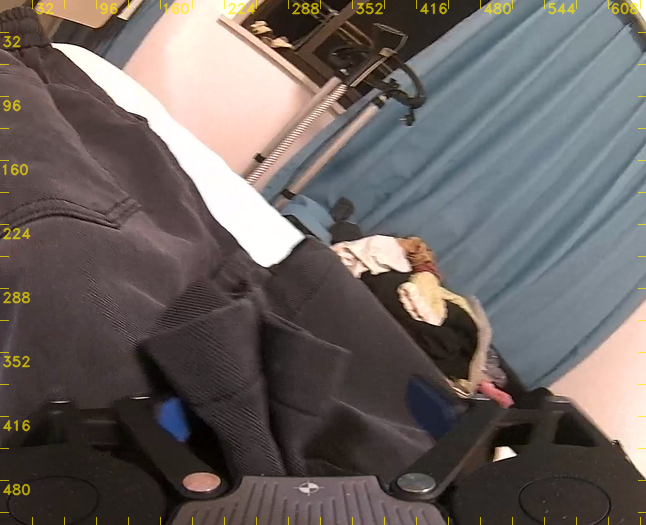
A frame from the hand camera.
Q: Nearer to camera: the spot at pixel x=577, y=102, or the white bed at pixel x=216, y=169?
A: The white bed at pixel x=216, y=169 is closer.
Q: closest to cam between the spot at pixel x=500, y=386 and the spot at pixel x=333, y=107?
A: I'd say the spot at pixel x=333, y=107.
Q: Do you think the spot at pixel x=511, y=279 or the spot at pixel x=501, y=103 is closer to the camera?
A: The spot at pixel x=501, y=103 is nearer.
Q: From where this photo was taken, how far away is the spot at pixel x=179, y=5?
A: Approximately 4.1 ft.
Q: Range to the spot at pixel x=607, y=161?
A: Approximately 4.1 ft.
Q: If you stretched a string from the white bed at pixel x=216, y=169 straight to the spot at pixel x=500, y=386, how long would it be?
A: Roughly 5.1 ft.
